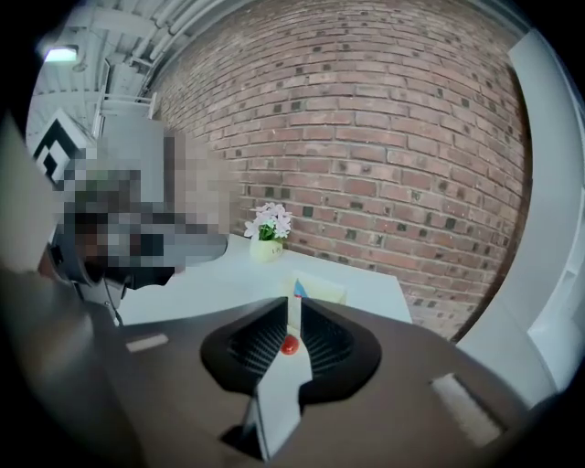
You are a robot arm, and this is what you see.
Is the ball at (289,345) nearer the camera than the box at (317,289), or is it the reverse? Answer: The ball.
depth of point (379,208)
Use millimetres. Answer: 419 millimetres.
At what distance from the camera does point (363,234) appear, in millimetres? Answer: 465 millimetres.
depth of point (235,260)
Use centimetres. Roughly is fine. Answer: 46 centimetres.
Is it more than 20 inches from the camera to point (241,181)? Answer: Yes.
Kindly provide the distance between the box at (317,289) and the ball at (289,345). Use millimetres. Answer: 106 millimetres.
